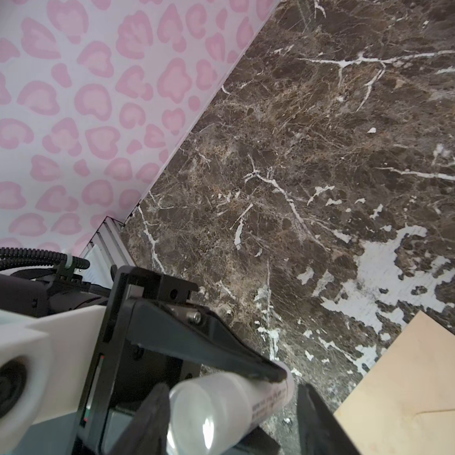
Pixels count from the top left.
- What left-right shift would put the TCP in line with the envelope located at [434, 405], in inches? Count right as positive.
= 7.4
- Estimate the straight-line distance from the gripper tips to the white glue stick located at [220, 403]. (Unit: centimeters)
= 1.3
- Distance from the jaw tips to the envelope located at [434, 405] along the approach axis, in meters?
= 0.086
